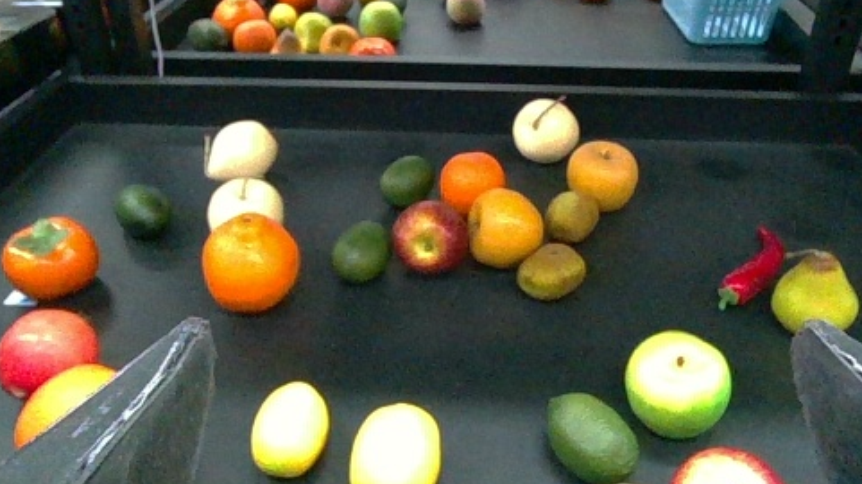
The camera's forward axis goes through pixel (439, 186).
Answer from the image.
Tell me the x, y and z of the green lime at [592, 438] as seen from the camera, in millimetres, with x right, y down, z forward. [115, 190, 536]
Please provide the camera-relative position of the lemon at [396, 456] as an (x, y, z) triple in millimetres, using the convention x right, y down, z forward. [-31, 197, 518]
